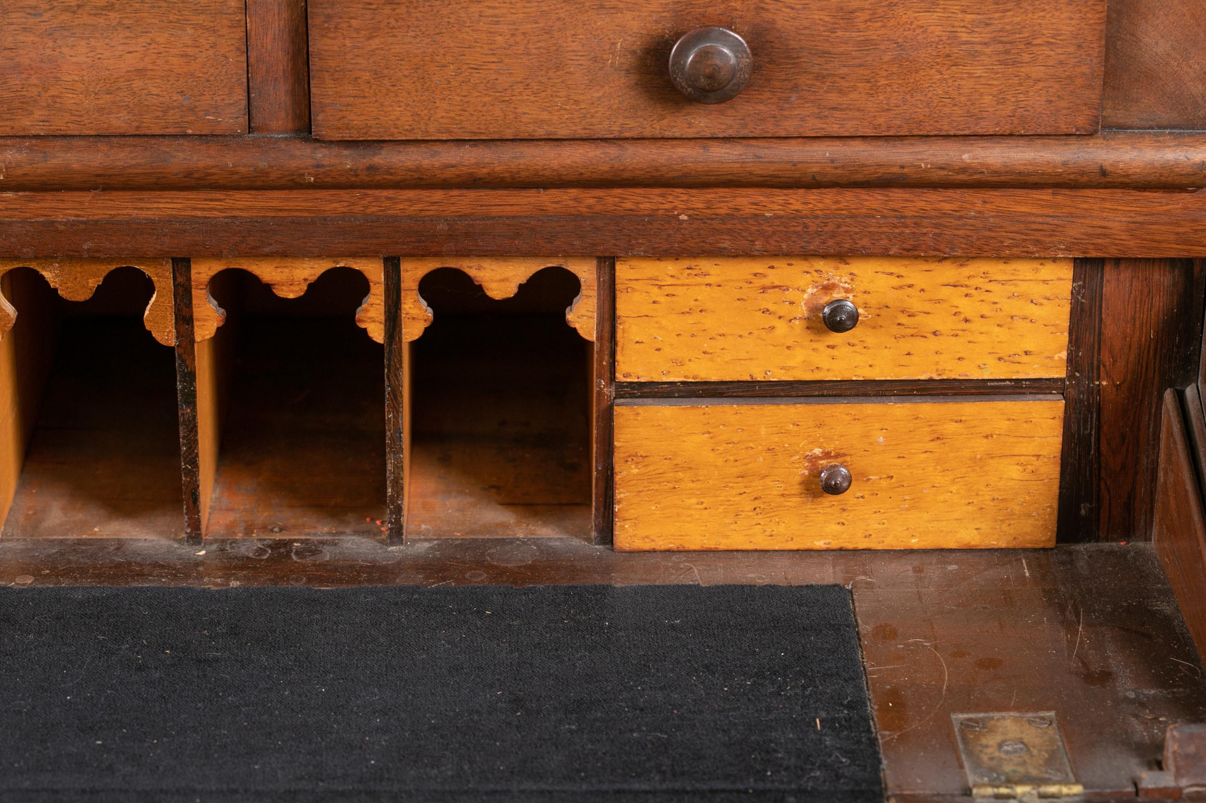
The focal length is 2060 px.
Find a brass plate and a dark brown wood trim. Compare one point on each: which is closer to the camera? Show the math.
Brass plate: pixel (1014, 754), depth ~ 92.8 cm
Dark brown wood trim: pixel (839, 388), depth ~ 106.5 cm
Compare the depths: 92.8 < 106.5
Closer: brass plate
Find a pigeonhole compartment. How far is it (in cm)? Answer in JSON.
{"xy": [290, 399], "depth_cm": 120.7}
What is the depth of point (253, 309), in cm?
128.5
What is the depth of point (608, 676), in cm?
98.3
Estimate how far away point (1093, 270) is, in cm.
105.6
